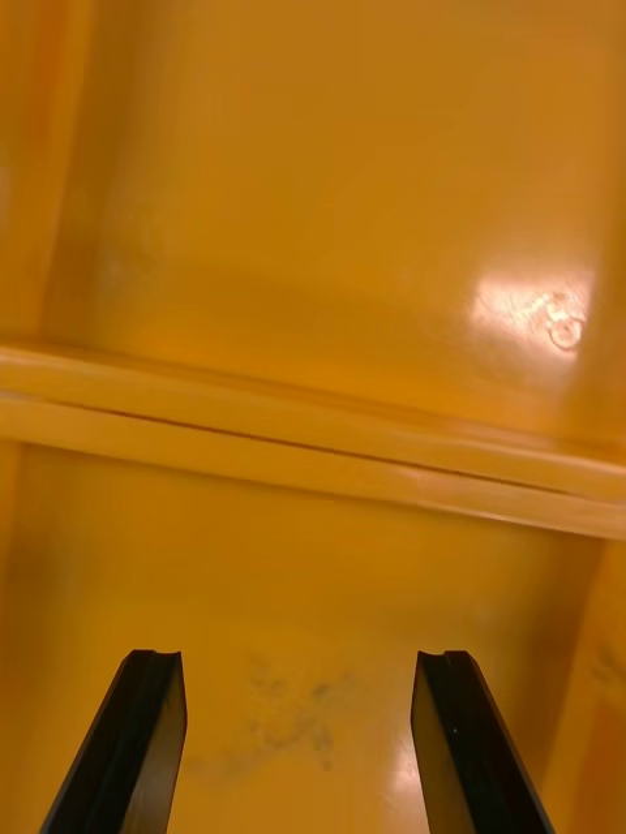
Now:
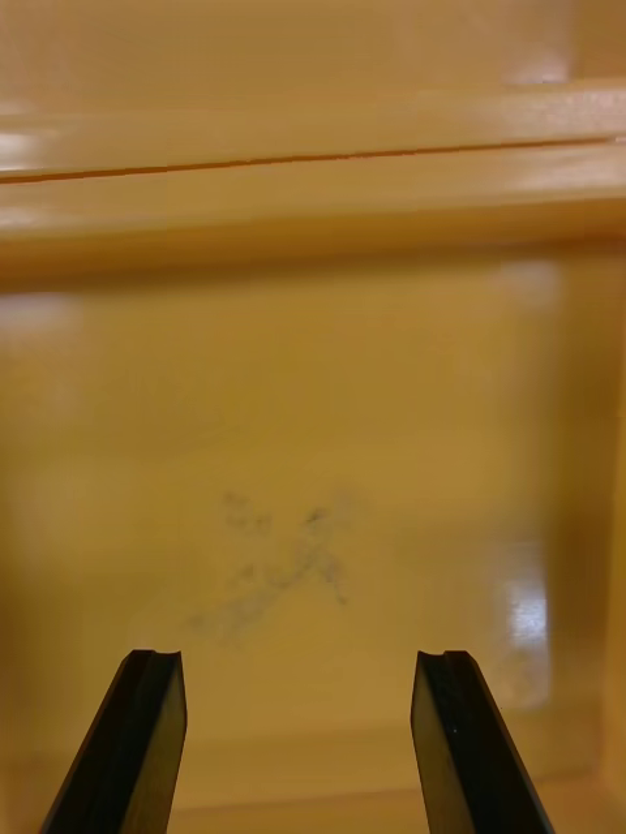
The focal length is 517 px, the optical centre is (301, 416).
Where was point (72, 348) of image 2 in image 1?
[165, 511]
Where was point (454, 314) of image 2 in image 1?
[467, 552]
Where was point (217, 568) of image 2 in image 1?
[227, 719]
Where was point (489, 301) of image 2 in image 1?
[494, 548]
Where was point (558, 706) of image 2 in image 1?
out of view
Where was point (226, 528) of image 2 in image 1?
[245, 685]
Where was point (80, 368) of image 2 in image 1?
[166, 528]
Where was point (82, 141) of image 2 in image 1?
[267, 419]
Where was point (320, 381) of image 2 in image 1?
[354, 581]
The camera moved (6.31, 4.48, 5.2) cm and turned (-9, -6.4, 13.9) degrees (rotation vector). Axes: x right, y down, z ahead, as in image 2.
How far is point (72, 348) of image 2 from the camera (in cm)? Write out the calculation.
In image 1: (165, 511)
Lens distortion: small
Without the rotation = (165, 511) rotated by (9, 6.4, -13.9) degrees = (243, 450)
Disparity in x = 243 - 72 = 171 px
Pixels from centre = 243 - 301 = -58 px
Depth = (focal length × move right - pixels from centre × move ahead) / disparity = (517 × 6.31 - (-58) × 5.2) / 171 = (3262.27 - (-301.6)) / 171 = 3563.87 / 171 = 20.8 cm
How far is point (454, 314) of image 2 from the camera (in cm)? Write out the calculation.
In image 1: (467, 552)
Lens distortion: small
Without the rotation = (467, 552) rotated by (9, 6.4, -13.9) degrees = (547, 421)
Disparity in y = 421 - 314 = 107 px
Pixels from centre = 421 - 416 = 5 px
Depth = (focal length × move down - pixels from centre × move ahead) / disparity = (517 × 4.48 - 5 × 5.2) / 107 = (2316.16 - 26) / 107 = 2290.16 / 107 = 21.4 cm
